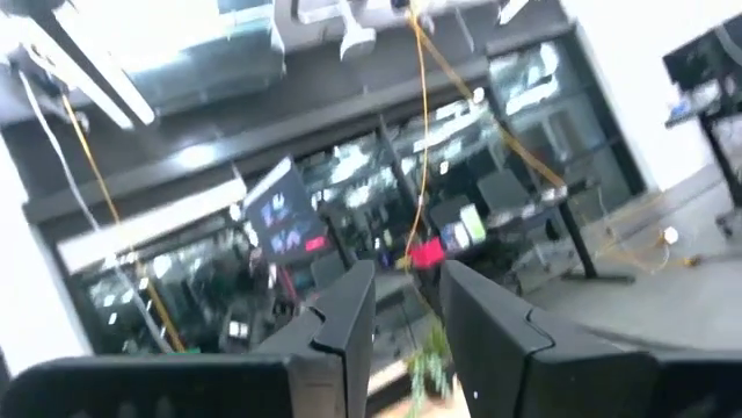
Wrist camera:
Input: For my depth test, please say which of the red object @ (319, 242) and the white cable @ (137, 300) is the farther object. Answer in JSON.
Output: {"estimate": "white cable"}
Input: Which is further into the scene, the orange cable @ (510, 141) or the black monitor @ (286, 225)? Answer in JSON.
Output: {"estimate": "orange cable"}
